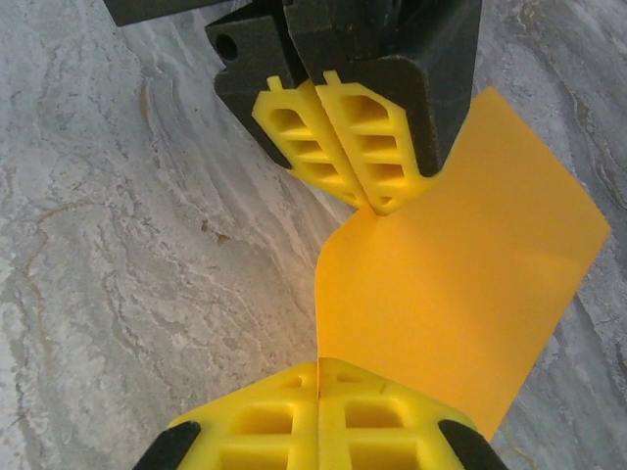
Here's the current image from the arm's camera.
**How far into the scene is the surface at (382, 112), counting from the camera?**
8.8 cm.

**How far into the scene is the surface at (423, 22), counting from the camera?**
8.1 cm.

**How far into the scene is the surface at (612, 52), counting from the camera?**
28.4 cm.

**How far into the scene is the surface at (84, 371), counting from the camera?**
11.2 cm.

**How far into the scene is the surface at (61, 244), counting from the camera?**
12.4 cm.

